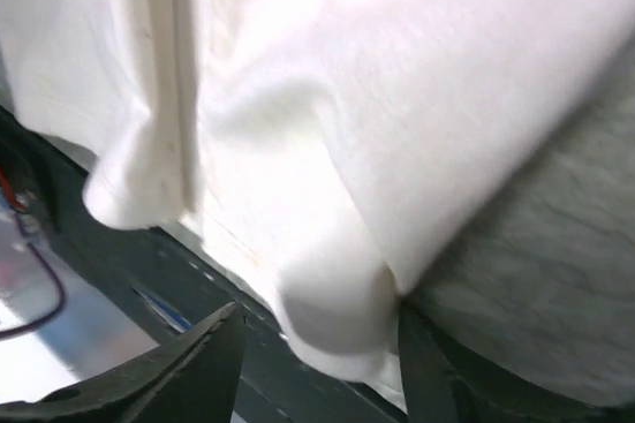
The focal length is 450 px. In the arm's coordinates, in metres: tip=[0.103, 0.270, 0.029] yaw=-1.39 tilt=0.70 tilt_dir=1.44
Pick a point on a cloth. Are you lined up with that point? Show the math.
Cloth: at (231, 122)
Spot straight below the gripper: (320, 314)
Offset right in the image ≈ -0.040 m
Offset up in the image ≈ 0.053 m
Image right, in the arm's axes = (cos(yaw), sin(yaw)) = (cos(-1.39), sin(-1.39)) = (0.180, -0.984)
Image up, in the arm's axes = (-sin(yaw), cos(yaw)) = (0.984, 0.180)
Move = offset right × image right + offset up × image up = -0.040 × (0.180, -0.984) + 0.053 × (0.984, 0.180) = (0.045, 0.049) m
Target = tip + move = (0.103, 0.270) + (0.045, 0.049) = (0.148, 0.319) m
Distance to move = √(0.045² + 0.049²) = 0.067 m
Lined up (within 0.02 m)? 0.067 ≥ 0.02, so no
